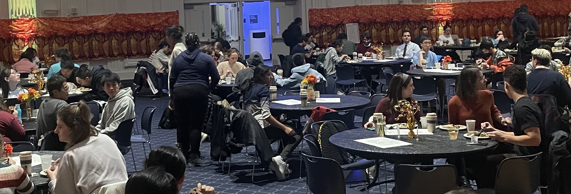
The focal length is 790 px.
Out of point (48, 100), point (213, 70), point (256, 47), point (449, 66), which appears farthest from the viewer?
point (256, 47)

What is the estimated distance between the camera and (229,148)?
8239 mm

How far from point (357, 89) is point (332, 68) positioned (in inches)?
86.3

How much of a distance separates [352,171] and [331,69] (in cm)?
687

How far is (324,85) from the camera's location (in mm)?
10942

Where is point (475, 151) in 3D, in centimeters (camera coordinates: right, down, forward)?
(134, 39, 556)

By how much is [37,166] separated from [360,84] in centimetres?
1074

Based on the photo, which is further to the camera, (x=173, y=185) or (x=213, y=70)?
(x=213, y=70)

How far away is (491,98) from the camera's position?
253 inches

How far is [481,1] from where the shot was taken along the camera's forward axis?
785 inches

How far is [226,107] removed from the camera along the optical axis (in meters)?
8.11

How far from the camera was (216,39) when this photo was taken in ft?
55.1

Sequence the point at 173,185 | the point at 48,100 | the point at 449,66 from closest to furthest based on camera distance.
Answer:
the point at 173,185 → the point at 48,100 → the point at 449,66

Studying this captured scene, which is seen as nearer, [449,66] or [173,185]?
[173,185]

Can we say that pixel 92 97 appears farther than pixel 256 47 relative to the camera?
No

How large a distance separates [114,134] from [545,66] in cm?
444

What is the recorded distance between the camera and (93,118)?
8.40 meters

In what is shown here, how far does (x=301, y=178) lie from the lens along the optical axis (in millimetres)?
8351

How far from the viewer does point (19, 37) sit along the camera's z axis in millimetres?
17306

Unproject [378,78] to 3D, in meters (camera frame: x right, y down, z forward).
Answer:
(1.72, -0.34, 14.51)

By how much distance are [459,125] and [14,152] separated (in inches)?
140

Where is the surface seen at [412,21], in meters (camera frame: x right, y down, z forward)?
(3.17, -1.88, 19.63)

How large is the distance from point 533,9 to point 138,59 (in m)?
10.0
